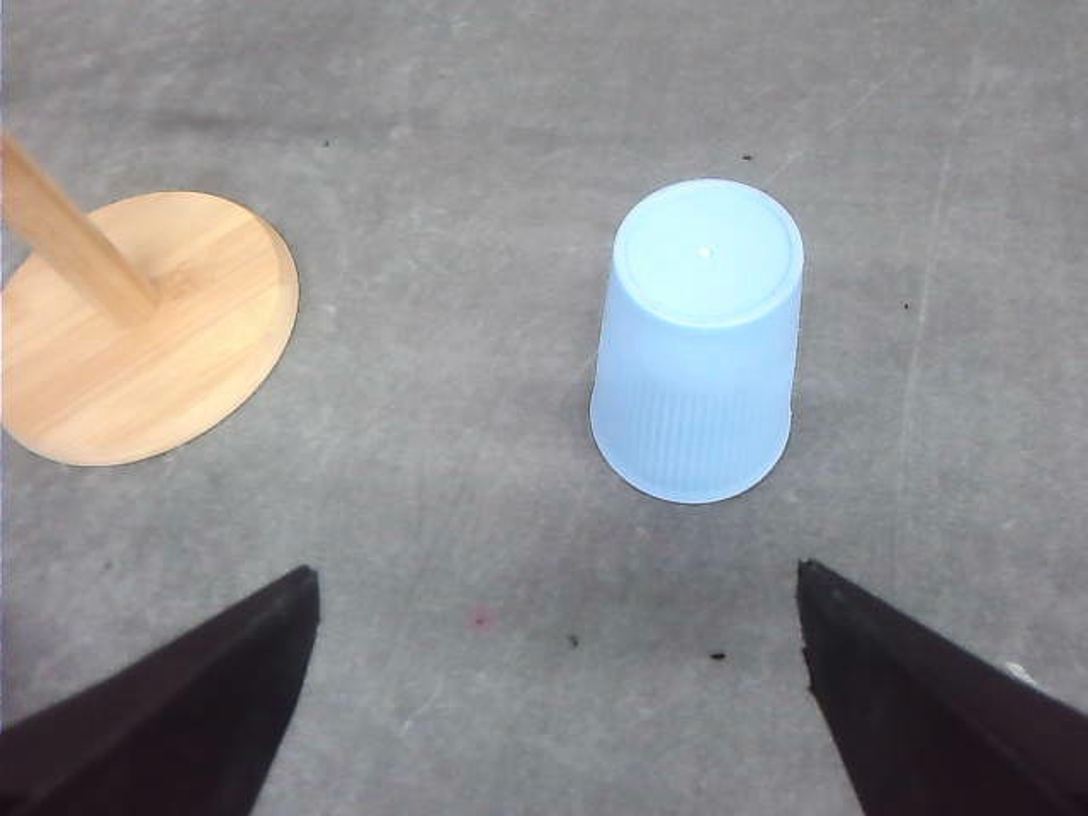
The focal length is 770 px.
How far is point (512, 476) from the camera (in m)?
0.321
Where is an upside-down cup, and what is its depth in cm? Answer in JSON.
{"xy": [697, 340], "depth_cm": 22.5}
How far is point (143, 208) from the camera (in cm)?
39.5
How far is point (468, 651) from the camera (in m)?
0.289
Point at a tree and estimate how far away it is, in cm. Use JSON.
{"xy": [145, 325], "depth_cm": 35.9}
